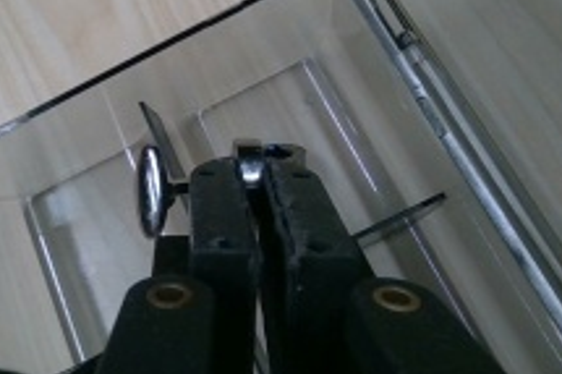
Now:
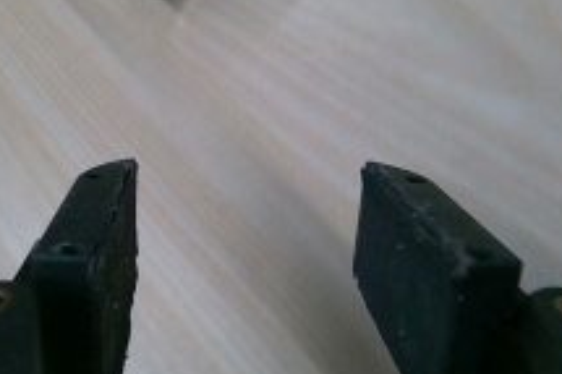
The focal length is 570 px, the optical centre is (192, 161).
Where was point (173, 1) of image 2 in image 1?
out of view
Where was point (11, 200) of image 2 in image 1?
out of view
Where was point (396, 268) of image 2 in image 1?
on the gripper
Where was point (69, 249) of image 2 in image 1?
on the gripper
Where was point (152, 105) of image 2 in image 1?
out of view
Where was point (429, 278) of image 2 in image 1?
on the gripper
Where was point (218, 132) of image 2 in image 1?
out of view
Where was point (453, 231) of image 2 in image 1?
on the gripper
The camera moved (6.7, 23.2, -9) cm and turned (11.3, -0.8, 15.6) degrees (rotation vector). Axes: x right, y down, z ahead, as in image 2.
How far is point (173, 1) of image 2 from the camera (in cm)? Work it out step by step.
In image 1: out of view, so can't triangulate
Estimated depth ≈ 18.9 cm
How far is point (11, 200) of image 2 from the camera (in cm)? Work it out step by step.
In image 1: out of view, so can't triangulate
Estimated depth ≈ 17.8 cm
